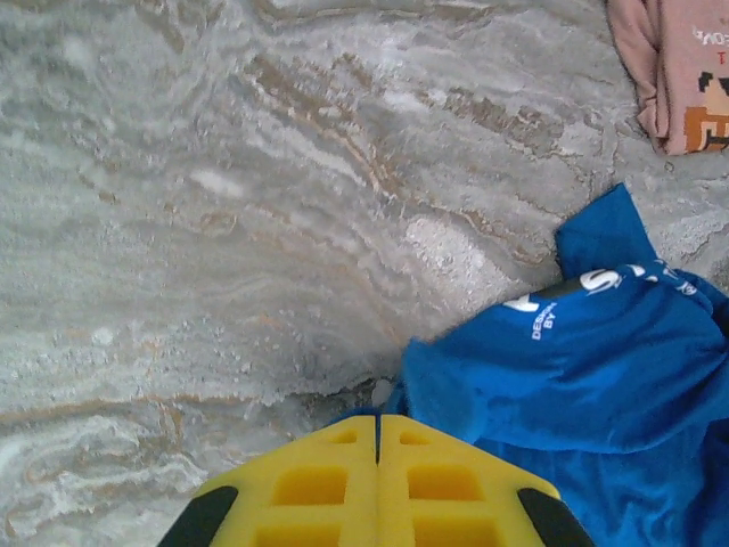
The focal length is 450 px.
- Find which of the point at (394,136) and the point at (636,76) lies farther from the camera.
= point at (636,76)
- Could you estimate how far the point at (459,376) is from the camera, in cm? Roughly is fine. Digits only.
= 31
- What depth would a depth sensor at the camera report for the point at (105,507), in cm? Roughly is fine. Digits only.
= 25
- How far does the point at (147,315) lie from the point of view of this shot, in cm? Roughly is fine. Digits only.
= 26
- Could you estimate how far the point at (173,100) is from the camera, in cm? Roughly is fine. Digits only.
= 28
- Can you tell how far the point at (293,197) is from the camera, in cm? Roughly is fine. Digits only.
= 30
